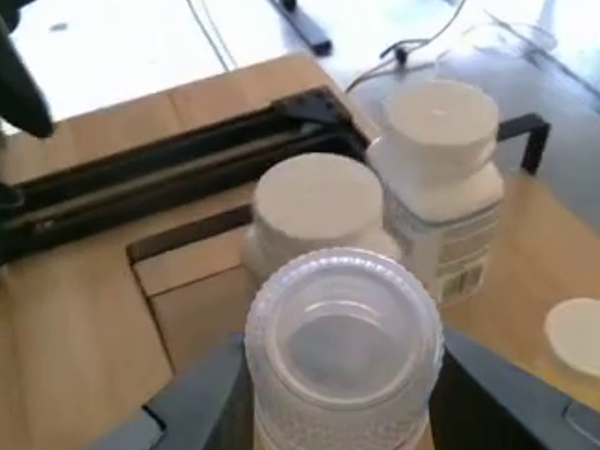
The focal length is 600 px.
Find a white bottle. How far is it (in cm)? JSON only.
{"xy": [430, 155], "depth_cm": 20.2}
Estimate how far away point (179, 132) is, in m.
0.593
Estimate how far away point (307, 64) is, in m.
0.661
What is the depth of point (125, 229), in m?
0.513
